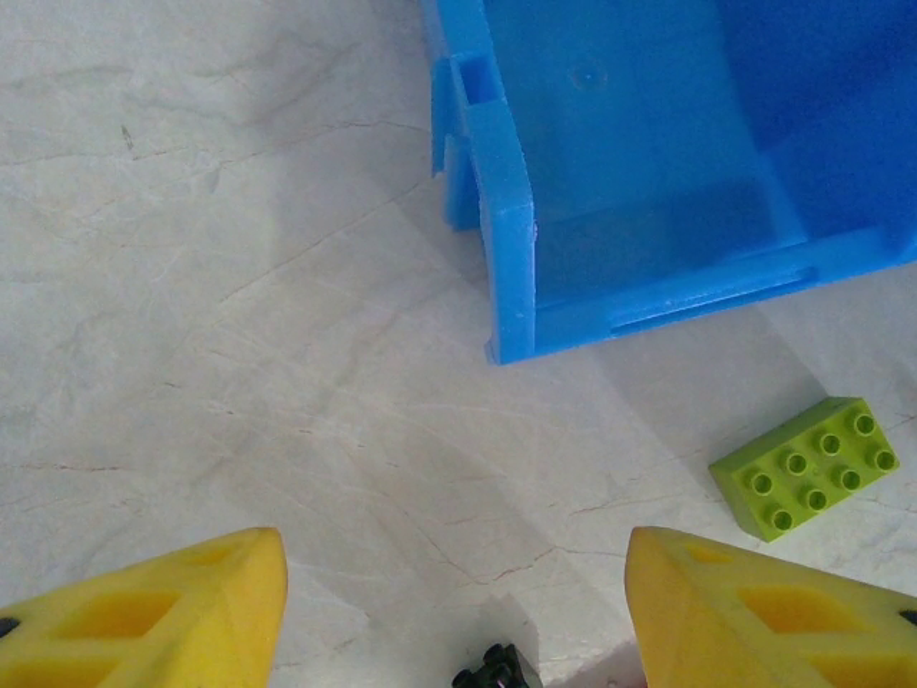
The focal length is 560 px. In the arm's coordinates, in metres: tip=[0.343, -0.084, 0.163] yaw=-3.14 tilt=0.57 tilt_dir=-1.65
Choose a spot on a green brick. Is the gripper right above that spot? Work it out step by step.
Green brick: at (805, 466)
Going straight down, the gripper lands at: (436, 469)
Offset right in the picture ≈ 0.144 m
Offset up in the picture ≈ 0.001 m
Picture right, in the arm's axes = (cos(yaw), sin(yaw)) = (cos(-3.14), sin(-3.14)) = (-1.000, -0.002)
Picture up, in the arm's axes = (-sin(yaw), cos(yaw)) = (0.002, -1.000)
Move = offset right × picture right + offset up × picture up = 0.144 × (-1.000, -0.002) + 0.001 × (0.002, -1.000) = (-0.144, -0.001) m
Goal = tip + move = (0.343, -0.084) + (-0.144, -0.001) = (0.199, -0.085) m
Distance to move = √((-0.144)² + (-0.001)²) = 0.144 m
Lined up (within 0.02 m)? 0.144 ≥ 0.02, so no
